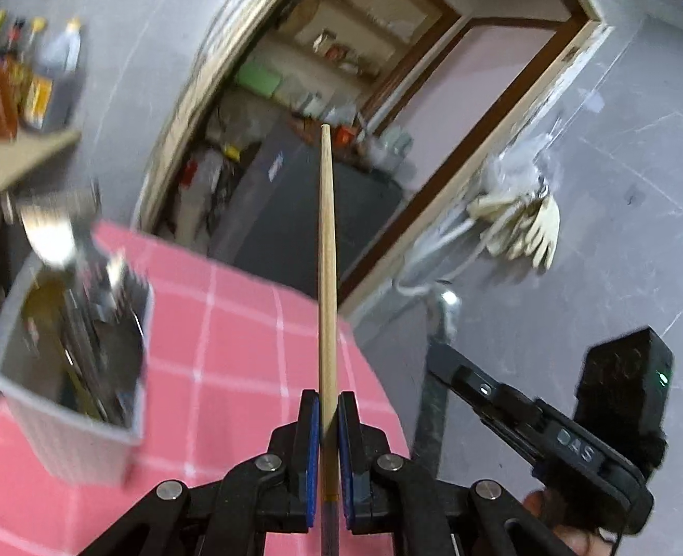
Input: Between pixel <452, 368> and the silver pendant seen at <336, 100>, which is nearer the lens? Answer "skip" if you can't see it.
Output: skip
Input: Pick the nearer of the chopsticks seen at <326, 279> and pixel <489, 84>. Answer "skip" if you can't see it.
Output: The chopsticks seen at <326, 279>.
